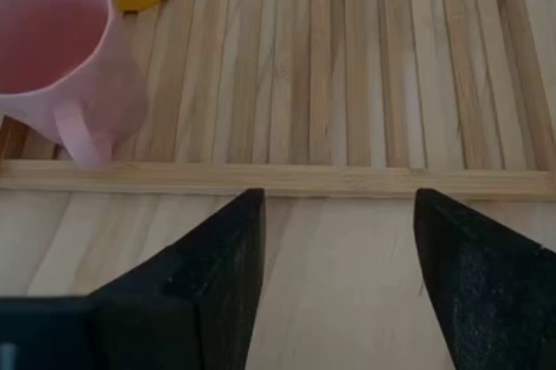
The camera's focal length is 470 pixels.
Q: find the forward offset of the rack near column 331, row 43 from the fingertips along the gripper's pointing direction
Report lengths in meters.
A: 0.264 m in the pointing direction.
